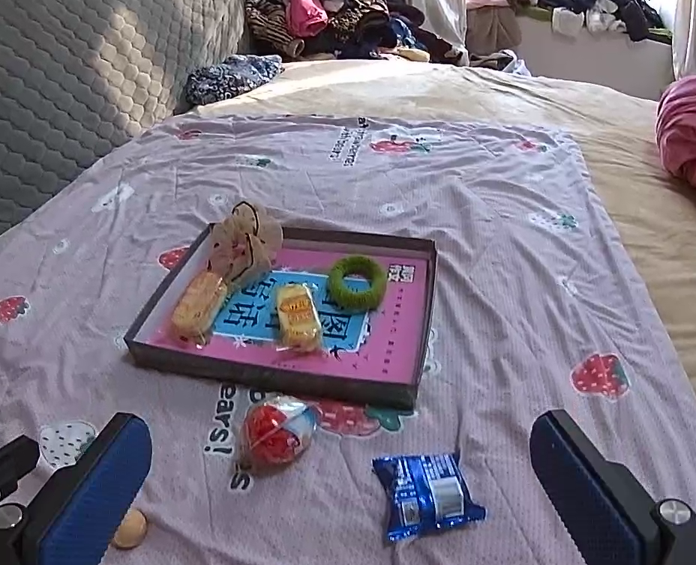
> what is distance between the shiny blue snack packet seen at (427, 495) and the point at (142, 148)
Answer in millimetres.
Roughly 889 mm in a straight line.
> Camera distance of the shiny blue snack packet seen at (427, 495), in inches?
Roughly 11.7 in from the viewpoint.
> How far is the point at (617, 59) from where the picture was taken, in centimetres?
About 223.8 cm.
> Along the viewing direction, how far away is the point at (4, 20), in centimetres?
The camera is 63.2 cm from the point at (4, 20).
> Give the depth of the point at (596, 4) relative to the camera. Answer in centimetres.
Roughly 210.3 cm from the viewpoint.
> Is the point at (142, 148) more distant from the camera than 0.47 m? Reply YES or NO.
YES.
